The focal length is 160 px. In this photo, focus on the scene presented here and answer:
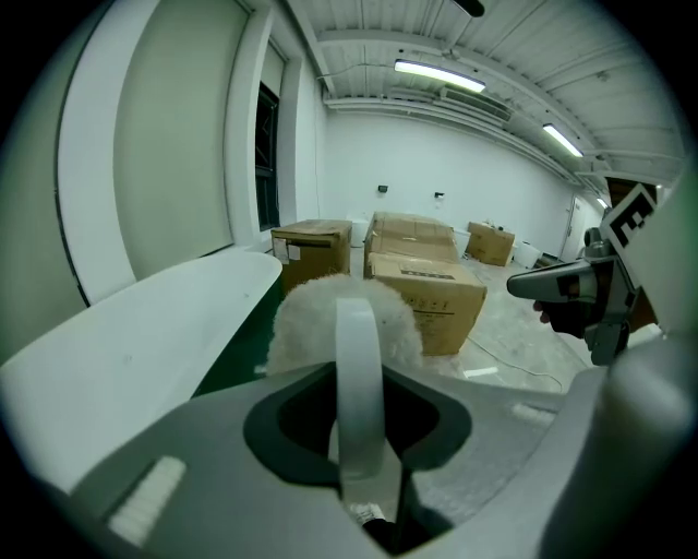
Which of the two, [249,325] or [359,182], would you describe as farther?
[359,182]

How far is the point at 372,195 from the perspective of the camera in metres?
2.77

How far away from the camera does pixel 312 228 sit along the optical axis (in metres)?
1.10

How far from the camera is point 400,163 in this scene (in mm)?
2480

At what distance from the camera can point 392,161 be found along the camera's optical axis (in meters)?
2.48

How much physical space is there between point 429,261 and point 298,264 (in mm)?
789

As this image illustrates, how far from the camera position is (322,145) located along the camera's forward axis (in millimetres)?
2150

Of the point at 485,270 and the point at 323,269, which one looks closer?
the point at 323,269

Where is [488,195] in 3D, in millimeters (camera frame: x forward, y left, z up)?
(2491, -2744, 1707)

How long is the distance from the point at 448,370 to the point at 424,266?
1.824 feet

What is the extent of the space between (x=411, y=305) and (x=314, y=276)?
647 mm

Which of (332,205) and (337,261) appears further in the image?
(332,205)

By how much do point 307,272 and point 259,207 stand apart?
1.13 meters

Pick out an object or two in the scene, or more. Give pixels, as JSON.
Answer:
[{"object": "stiff white handle", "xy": [358, 360]}]

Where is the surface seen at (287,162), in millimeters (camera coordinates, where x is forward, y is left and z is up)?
(1462, 666, 1270)

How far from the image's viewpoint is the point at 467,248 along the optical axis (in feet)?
9.20

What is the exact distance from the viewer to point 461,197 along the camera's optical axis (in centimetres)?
259.1

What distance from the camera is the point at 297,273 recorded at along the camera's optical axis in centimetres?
107.3
